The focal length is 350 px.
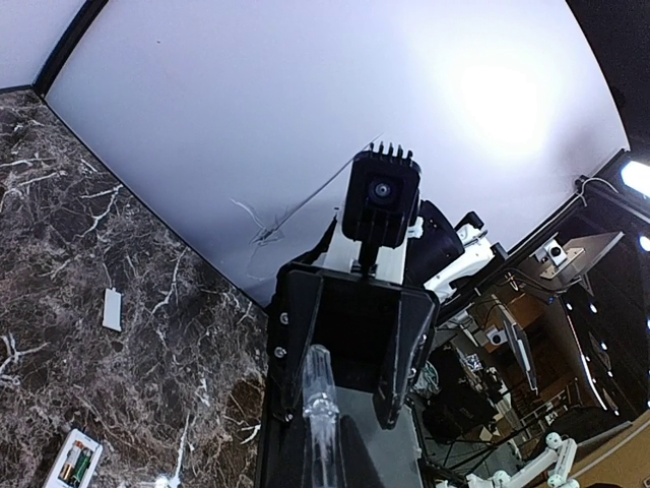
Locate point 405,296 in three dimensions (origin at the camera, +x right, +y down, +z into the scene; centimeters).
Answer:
(5.0, 2.8, 18.8)

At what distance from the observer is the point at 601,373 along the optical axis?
369.1 centimetres

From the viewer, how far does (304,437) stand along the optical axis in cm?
7.8

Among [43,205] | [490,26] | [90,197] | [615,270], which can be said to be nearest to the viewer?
[43,205]

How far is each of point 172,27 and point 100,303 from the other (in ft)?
1.645

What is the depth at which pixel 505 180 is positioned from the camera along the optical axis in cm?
66.3

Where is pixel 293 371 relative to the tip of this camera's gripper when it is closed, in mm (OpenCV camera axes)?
(-12, -2, 44)

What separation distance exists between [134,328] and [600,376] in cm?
580.8

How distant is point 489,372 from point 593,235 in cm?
365.3

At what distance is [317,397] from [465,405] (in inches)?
145.43

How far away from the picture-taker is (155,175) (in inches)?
25.52

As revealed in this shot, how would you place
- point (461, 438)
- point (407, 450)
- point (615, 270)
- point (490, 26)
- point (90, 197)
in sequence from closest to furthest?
point (90, 197), point (490, 26), point (407, 450), point (461, 438), point (615, 270)

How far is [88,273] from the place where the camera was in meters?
0.400

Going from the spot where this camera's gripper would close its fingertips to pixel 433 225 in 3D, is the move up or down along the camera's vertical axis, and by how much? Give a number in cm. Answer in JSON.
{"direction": "up", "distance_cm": 7.0}

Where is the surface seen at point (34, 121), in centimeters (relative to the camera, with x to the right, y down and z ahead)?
(-49.9, -21.8, 44.7)

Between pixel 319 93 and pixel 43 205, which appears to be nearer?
pixel 43 205

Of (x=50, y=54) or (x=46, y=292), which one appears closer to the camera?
(x=46, y=292)

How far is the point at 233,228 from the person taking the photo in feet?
2.312

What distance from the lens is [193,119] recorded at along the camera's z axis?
0.606 metres

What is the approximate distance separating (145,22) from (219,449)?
73.1 cm

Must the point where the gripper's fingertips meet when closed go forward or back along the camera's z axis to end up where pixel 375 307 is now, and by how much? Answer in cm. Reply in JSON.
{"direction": "forward", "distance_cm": 10.5}

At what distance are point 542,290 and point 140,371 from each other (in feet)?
2.486

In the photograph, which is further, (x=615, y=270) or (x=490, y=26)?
(x=615, y=270)

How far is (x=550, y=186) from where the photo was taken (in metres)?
0.667

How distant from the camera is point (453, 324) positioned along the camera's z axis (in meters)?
0.786

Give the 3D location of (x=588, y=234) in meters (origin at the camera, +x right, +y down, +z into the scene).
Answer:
(0.645, -0.026, 0.653)

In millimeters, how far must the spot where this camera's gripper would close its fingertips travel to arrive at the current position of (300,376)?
43
